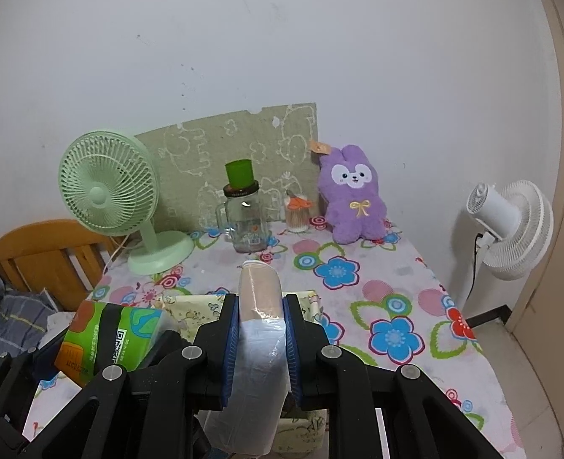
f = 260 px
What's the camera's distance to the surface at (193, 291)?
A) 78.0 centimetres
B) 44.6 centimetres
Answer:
B
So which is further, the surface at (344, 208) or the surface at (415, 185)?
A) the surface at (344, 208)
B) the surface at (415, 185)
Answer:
B
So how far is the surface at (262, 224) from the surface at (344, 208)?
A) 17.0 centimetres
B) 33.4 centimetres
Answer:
A
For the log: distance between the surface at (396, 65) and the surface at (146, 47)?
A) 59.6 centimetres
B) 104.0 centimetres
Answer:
A
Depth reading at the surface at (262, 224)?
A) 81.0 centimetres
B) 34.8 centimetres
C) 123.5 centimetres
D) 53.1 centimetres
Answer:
D
